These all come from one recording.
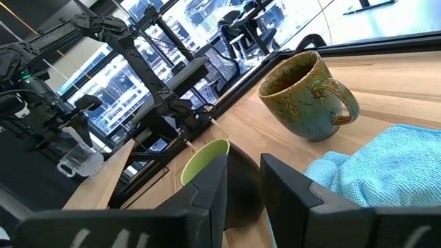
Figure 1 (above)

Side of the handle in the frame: left.
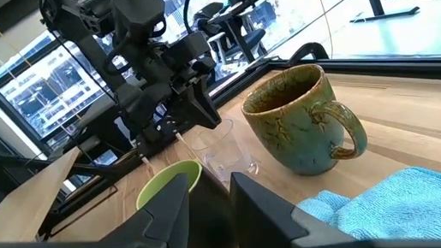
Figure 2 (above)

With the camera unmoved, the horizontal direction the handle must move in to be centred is left.
